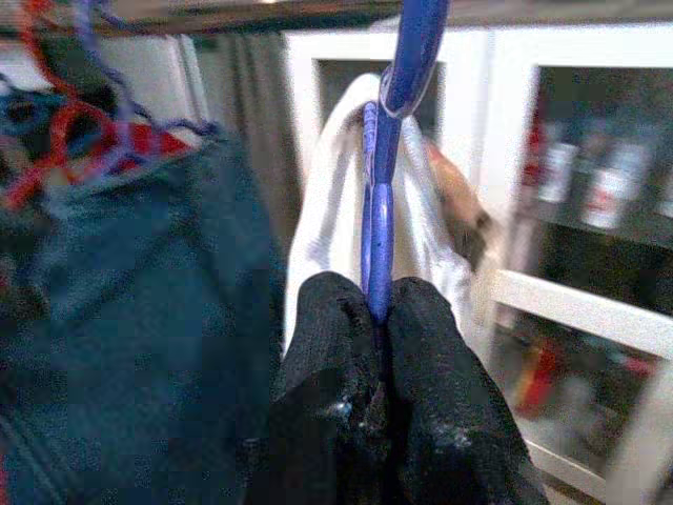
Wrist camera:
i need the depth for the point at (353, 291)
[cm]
Approximately 8.4 cm
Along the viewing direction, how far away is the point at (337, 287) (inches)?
Approximately 3.3 in
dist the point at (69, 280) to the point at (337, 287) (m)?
Approximately 0.206 m
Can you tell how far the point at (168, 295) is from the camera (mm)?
Approximately 294 mm
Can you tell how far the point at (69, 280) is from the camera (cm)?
Approximately 23.0 cm
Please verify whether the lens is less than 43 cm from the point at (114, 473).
Yep
